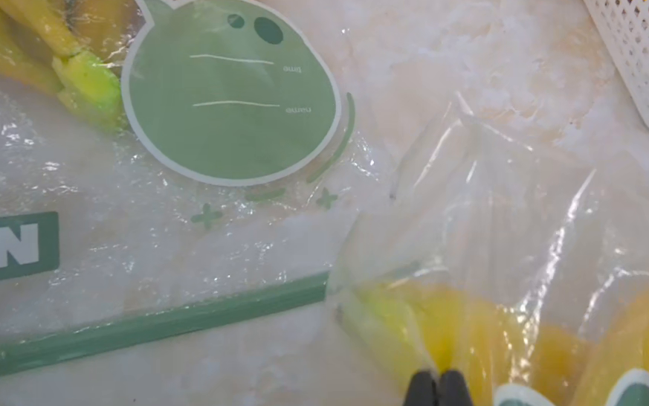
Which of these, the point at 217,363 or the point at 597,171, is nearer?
the point at 217,363

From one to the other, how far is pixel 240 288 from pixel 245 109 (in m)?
0.09

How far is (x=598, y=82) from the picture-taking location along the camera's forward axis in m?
0.32

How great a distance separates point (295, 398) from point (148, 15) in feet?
0.62

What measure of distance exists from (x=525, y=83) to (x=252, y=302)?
215 millimetres

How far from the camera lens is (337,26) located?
338 millimetres

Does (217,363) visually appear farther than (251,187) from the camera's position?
No

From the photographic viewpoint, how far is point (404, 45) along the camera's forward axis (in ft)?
1.09

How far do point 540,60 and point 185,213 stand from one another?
247mm

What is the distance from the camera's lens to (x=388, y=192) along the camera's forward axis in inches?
11.48

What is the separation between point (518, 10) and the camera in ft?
1.14

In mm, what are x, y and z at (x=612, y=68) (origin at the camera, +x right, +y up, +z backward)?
(213, 92, -327)

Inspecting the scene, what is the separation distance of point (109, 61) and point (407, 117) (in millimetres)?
162

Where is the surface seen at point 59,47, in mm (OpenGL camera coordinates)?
(-124, 73, -269)

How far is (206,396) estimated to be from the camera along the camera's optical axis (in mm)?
256

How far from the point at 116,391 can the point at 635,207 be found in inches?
11.35

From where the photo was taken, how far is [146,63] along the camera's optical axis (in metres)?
0.28

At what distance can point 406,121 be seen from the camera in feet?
1.01

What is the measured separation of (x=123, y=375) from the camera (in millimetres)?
260

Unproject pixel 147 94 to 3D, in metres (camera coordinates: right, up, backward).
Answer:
(-0.086, 0.054, -0.276)
